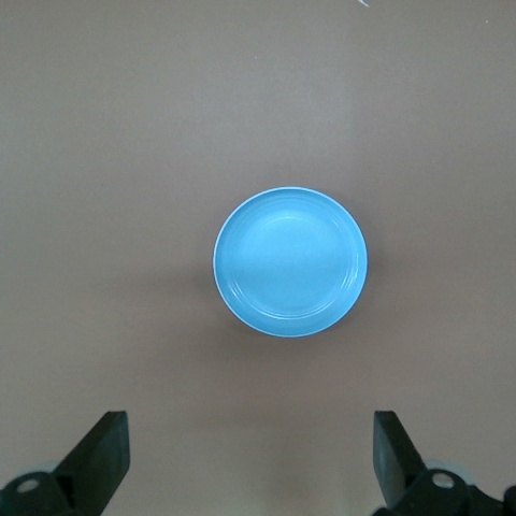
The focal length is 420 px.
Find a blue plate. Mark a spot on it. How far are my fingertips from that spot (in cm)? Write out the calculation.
Where the fingertips would meet: at (252, 420), depth ~ 16.4 cm
Blue plate: at (290, 247), depth ~ 55.0 cm
Ahead = object depth - fingertip depth = 55.0 - 16.4 = 38.6 cm
Right of the fingertips ~ 2.6 cm
Down from the fingertips ~ -8.2 cm
Straight-line distance = sqrt(ahead**2 + right**2 + down**2) = sqrt(38.6**2 + 2.6**2 + (-8.2)**2) = 39.5 cm
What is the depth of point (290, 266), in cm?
55.5
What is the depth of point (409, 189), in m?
0.54
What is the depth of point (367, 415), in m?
0.60
